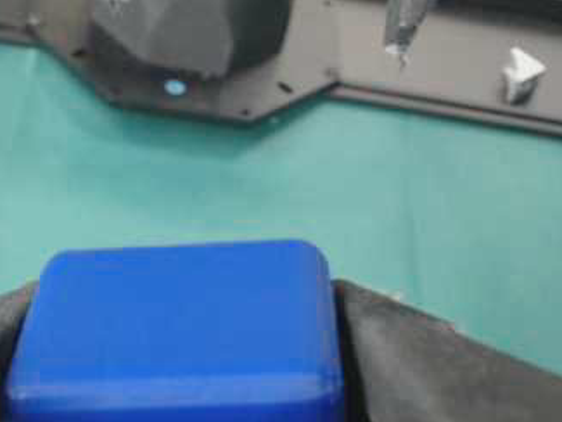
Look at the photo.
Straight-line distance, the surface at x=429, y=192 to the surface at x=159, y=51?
They're about 0.180 metres apart.

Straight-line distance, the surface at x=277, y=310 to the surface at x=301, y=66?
They're about 0.574 metres apart.

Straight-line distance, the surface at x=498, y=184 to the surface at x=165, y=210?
They're about 0.212 metres apart.

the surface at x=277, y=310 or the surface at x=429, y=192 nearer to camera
The surface at x=277, y=310 is closer to the camera.

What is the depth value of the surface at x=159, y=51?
0.663 metres from the camera.

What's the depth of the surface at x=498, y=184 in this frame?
Its depth is about 0.696 metres.

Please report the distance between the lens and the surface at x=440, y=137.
Somewhere near 0.712 metres.

